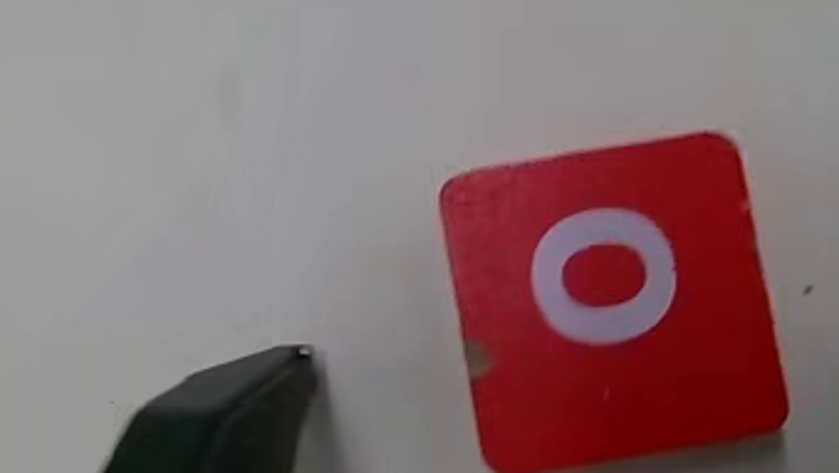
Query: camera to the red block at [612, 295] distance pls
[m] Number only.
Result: 0.096
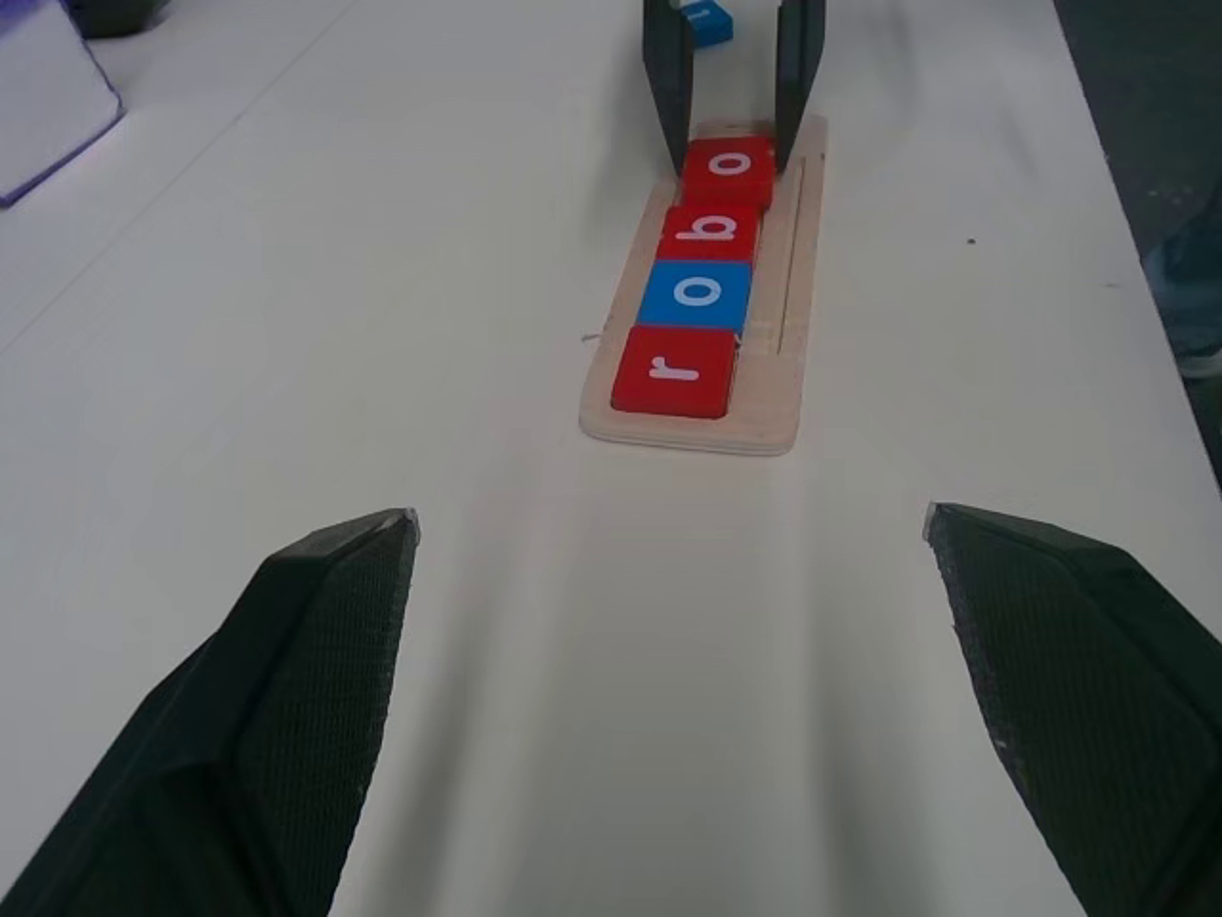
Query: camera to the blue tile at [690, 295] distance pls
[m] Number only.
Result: 0.220
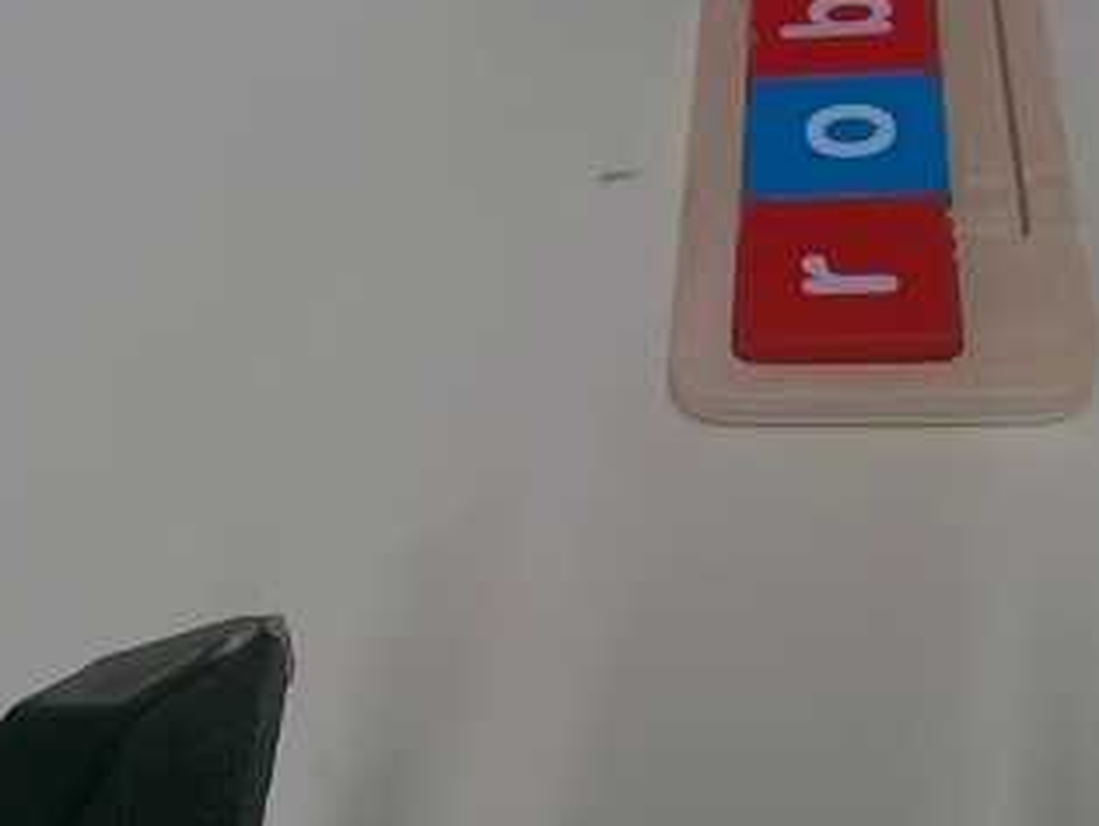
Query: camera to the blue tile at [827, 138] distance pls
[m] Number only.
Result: 0.214
